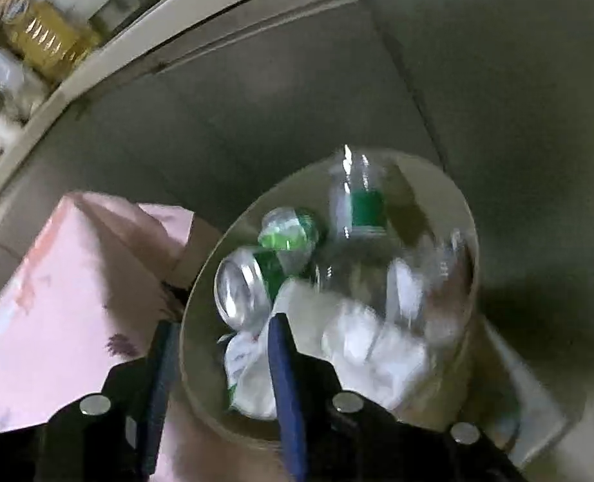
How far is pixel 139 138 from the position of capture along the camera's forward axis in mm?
772

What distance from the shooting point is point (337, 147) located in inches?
18.34

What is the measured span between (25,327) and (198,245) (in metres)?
0.297

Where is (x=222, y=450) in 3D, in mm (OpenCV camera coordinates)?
(-39, 124, 206)

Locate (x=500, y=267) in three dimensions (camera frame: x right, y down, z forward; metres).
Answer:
(0.272, 0.035, 0.471)

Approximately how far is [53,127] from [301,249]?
0.786m

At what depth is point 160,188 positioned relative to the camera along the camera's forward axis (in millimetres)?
965

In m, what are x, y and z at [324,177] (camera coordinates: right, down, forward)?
(0.021, -0.046, 0.287)

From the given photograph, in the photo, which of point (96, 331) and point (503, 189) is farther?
point (503, 189)

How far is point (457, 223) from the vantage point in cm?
20.9

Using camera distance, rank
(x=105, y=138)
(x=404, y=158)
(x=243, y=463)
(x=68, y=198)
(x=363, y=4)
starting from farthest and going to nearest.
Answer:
1. (x=105, y=138)
2. (x=68, y=198)
3. (x=363, y=4)
4. (x=404, y=158)
5. (x=243, y=463)

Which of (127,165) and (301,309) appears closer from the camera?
(301,309)

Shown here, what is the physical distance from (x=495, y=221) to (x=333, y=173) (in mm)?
243

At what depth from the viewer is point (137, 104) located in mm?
641

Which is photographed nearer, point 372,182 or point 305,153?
point 372,182

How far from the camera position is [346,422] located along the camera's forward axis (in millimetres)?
76

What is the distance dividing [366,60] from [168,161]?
0.581m

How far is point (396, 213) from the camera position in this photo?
0.794 feet

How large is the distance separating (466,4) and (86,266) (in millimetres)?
403

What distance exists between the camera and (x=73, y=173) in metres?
0.797

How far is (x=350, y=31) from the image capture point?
0.308 meters

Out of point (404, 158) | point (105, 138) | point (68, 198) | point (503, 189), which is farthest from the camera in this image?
point (105, 138)

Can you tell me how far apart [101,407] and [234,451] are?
0.164m
